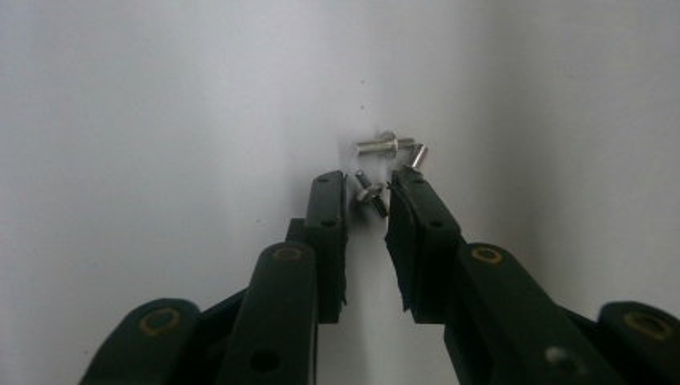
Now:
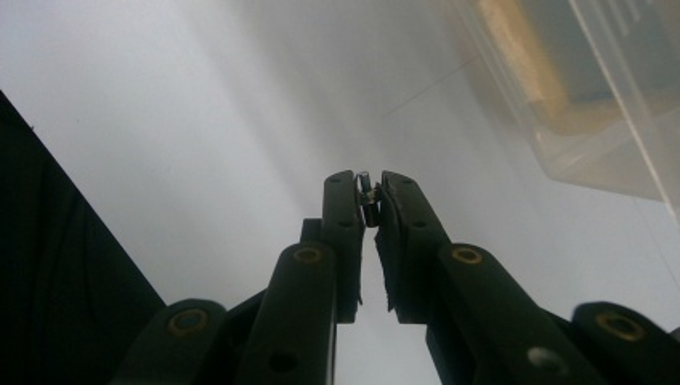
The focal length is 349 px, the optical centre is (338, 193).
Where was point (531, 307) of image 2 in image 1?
on the gripper
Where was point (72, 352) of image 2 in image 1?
out of view
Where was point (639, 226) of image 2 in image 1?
out of view
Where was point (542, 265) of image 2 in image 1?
out of view
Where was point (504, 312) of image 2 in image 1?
on the gripper
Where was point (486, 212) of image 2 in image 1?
out of view
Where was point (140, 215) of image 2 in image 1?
out of view
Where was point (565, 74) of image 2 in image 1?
out of view
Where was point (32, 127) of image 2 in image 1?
out of view
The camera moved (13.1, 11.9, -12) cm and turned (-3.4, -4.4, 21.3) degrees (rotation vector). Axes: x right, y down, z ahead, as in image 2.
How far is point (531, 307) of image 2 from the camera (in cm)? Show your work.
Match in image 1: it moves with the camera, so can't triangulate
Estimated depth ≈ 5.9 cm
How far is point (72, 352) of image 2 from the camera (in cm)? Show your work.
Match in image 1: out of view, so can't triangulate
Estimated depth ≈ 33.0 cm
